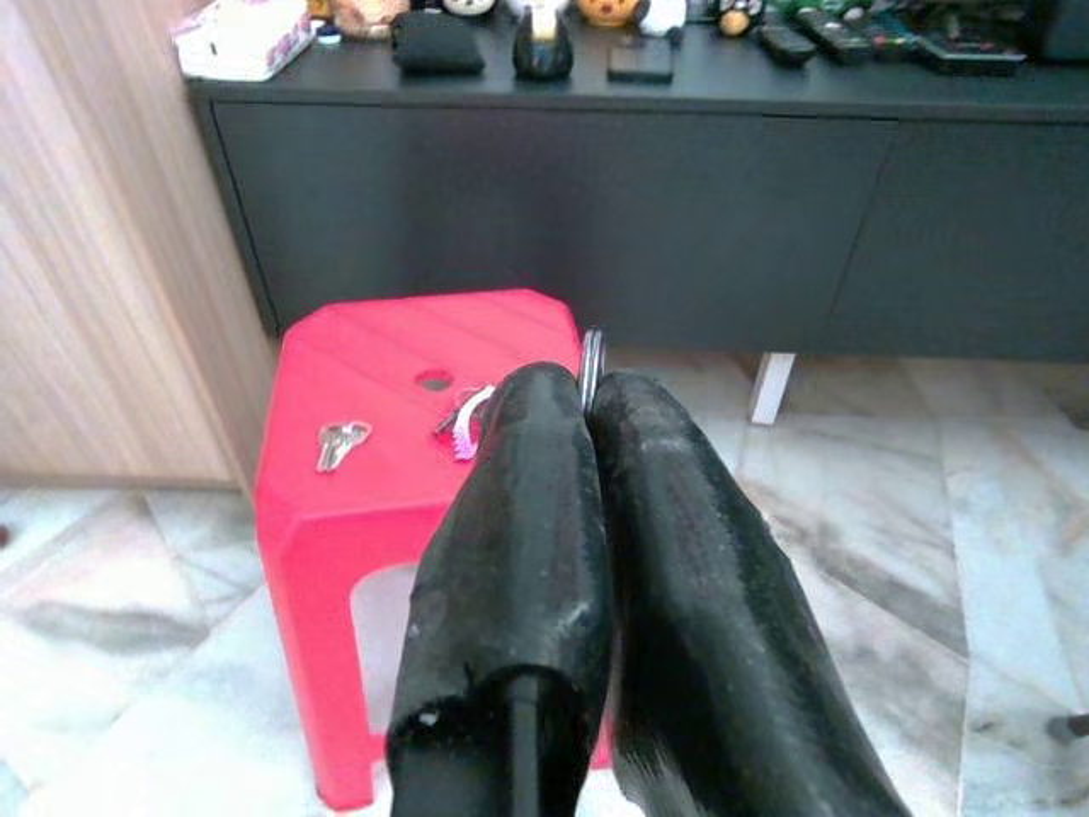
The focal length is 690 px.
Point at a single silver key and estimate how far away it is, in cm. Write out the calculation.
Position in the image: (341, 441)
Opposite edges: (318, 459), (356, 420)
Size in pixels = √((356 - 318)² + (459 - 420)²) = 54 px
Actual size ≈ 4.2 cm
Distance from the camera = focal length · actual size / size in pixels = 690 · 4.2 / 54 = 53.7 cm
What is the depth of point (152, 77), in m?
0.726
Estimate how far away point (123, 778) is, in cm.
77.2
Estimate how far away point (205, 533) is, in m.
1.028
